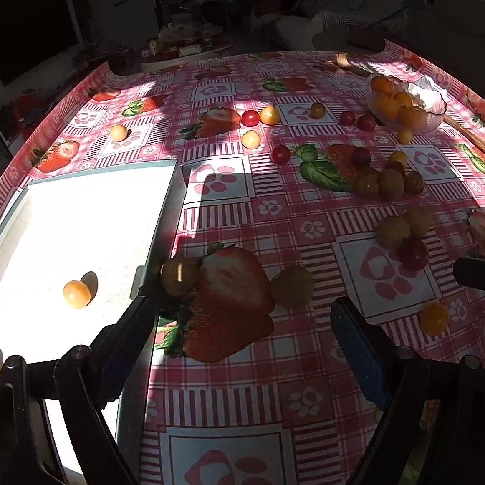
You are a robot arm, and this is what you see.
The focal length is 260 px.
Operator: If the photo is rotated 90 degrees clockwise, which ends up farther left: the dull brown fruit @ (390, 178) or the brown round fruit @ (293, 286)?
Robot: The brown round fruit.
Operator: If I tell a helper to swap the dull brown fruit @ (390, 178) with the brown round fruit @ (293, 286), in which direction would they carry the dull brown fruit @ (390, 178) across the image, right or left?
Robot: Left.
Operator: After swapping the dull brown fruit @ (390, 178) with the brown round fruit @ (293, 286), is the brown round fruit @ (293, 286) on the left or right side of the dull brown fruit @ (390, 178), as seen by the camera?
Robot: Right.
